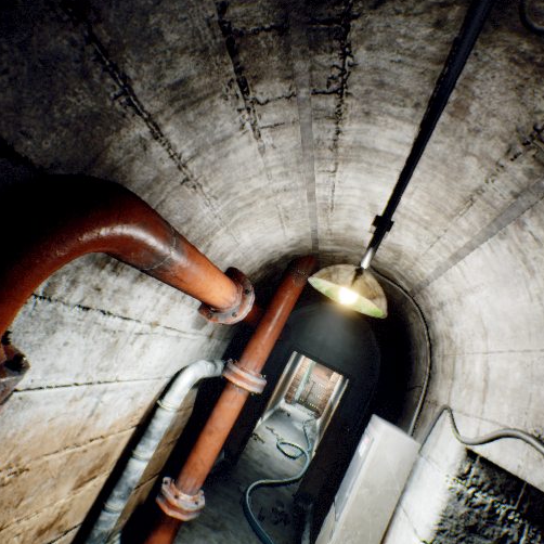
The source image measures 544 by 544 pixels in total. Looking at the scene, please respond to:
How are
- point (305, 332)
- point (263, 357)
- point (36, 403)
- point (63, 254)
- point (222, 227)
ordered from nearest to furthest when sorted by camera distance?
point (63, 254), point (36, 403), point (222, 227), point (263, 357), point (305, 332)

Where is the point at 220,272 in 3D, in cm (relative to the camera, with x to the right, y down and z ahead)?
(-28, 1, 195)

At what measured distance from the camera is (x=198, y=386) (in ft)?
10.1

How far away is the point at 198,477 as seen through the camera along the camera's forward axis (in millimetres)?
2680

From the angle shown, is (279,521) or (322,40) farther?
(279,521)

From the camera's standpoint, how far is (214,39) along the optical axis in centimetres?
100

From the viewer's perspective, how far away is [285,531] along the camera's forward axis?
440 cm

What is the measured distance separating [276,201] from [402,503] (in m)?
2.00

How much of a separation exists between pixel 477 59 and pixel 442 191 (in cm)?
63

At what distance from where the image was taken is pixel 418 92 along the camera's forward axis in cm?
113

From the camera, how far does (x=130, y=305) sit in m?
1.62

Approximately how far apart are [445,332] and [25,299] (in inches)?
88.5

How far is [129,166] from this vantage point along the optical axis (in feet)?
3.91

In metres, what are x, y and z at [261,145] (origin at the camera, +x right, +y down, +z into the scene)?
(-0.04, -0.53, 1.49)

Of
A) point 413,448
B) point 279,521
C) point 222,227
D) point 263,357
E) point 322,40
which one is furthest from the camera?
point 279,521

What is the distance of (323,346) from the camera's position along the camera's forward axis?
5.97 meters

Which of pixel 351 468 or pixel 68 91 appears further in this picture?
pixel 351 468

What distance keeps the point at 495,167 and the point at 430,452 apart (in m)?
1.69

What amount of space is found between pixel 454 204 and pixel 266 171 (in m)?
0.87

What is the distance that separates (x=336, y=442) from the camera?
18.2 ft

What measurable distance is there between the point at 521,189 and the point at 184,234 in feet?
4.53

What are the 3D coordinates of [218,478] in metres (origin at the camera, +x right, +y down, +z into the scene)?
(-0.77, 3.01, 4.96)

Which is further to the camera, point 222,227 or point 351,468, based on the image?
point 351,468
